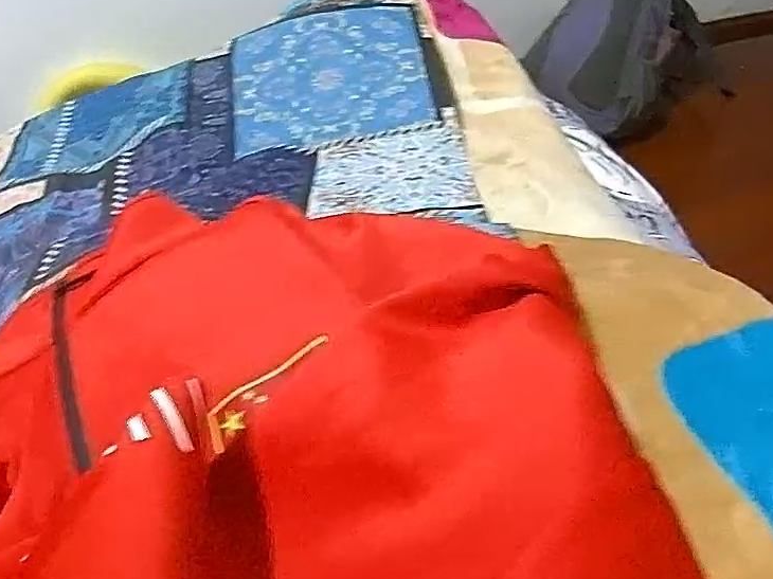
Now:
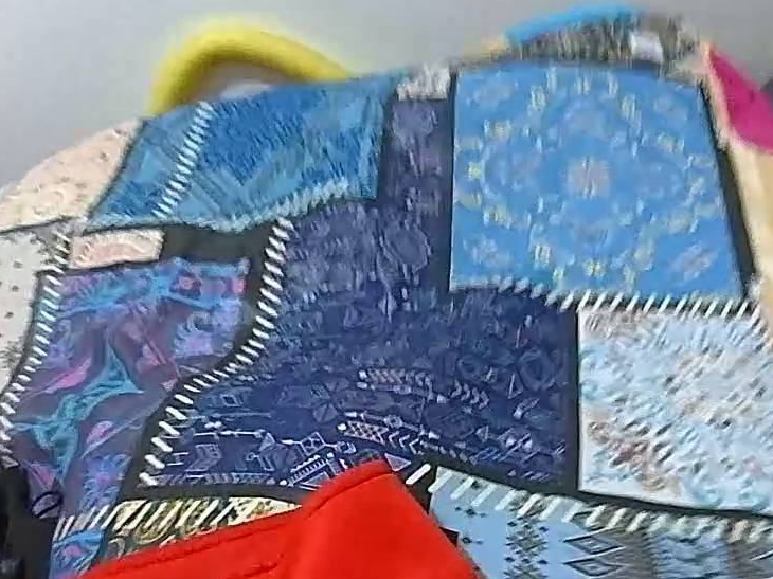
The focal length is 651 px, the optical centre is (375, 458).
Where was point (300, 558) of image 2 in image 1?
[117, 233]
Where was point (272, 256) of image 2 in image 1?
[119, 174]
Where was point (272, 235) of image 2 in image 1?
[119, 163]
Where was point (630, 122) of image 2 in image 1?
[356, 39]
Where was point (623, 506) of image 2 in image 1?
hidden
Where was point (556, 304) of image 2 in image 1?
[304, 151]
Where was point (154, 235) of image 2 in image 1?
[40, 184]
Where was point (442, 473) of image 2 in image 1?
hidden
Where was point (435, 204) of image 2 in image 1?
[224, 118]
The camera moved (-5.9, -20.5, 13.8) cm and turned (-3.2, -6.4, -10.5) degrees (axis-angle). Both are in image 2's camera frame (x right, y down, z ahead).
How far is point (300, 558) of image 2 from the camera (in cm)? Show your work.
Match in image 1: (117, 233)
Lens distortion: too large to triangulate
Depth by eye ≈ 21.0 cm
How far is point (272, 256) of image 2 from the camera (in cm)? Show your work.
Match in image 1: (119, 174)
Lens distortion: too large to triangulate
Depth by eye ≈ 42.4 cm
